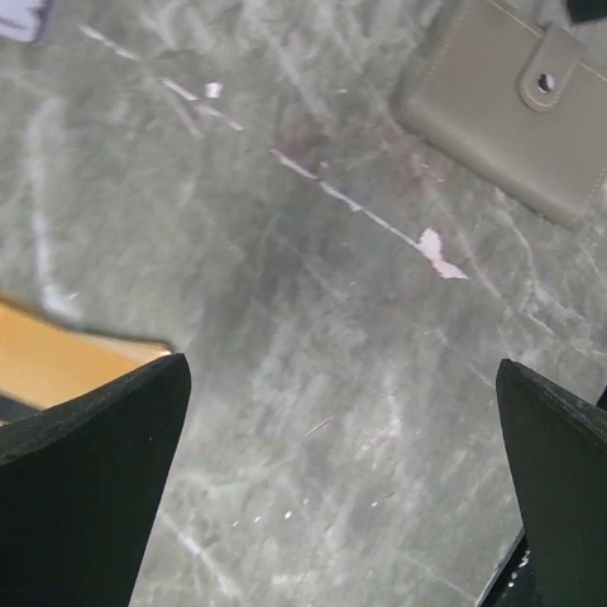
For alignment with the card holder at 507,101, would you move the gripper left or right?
right
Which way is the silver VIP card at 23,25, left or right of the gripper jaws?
left
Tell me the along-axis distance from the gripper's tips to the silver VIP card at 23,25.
6.2 inches
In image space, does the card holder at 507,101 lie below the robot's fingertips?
no
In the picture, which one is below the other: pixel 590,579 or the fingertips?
pixel 590,579
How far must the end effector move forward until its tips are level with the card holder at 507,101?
6.6 inches
